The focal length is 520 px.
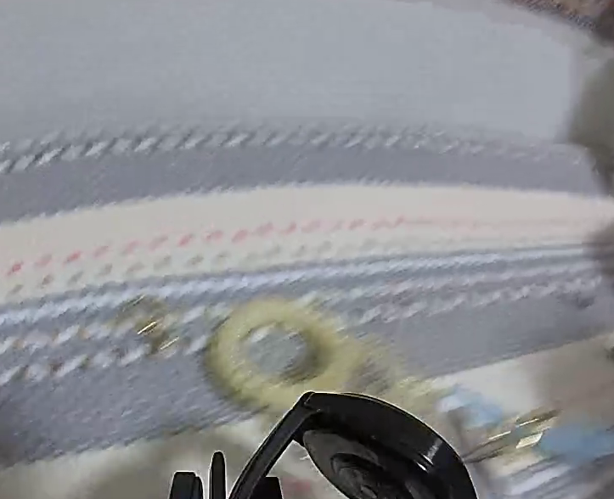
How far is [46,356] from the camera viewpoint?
17.8 cm

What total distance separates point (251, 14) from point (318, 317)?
0.584 ft

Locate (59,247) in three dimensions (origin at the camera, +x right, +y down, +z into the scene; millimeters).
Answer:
(-109, -4, 216)

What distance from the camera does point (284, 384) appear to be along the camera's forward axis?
185 mm

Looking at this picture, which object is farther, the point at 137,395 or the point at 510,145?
the point at 510,145

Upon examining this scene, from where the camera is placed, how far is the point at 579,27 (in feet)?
1.20

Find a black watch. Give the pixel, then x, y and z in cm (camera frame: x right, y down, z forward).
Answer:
(383, 480), at (2.0, 5.6, 12.0)

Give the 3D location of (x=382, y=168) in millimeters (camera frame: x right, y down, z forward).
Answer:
(47, -51, 319)

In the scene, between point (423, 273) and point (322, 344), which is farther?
point (423, 273)

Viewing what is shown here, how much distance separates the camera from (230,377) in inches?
7.28

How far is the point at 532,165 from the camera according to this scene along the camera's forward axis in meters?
0.39

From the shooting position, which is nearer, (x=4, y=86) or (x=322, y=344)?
(x=322, y=344)

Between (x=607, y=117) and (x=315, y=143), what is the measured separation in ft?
1.10

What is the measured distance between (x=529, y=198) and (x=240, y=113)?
209 millimetres

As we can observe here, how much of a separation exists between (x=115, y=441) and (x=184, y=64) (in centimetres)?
21.1

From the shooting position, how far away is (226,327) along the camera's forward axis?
206mm

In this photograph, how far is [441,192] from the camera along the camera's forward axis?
0.32 meters

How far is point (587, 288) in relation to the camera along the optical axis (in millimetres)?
303
